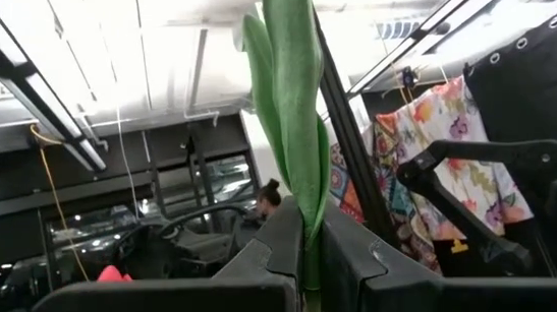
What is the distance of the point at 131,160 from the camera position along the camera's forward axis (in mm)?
4455

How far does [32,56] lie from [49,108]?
54.1 centimetres

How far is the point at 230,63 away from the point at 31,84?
2.32 meters

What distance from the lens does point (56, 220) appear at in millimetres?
3937

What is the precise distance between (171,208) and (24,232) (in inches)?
64.93

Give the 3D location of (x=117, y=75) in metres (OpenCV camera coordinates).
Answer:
(-1.710, -0.854, 3.480)

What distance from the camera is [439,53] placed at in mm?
3919

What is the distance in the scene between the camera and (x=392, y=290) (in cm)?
4.8

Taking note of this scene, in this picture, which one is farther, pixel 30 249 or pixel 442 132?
pixel 30 249

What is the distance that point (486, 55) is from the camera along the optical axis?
1941 mm

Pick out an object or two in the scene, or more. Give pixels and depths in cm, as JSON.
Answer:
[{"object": "long leaf", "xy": [294, 92], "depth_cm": 9.0}]

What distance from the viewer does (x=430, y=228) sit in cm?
241.3

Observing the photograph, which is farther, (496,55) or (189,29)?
(189,29)

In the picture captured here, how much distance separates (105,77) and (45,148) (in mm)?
1505

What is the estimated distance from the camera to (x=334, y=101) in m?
0.63

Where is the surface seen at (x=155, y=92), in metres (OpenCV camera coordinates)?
(-1.494, -0.765, 3.985)

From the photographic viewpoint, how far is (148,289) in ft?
0.11
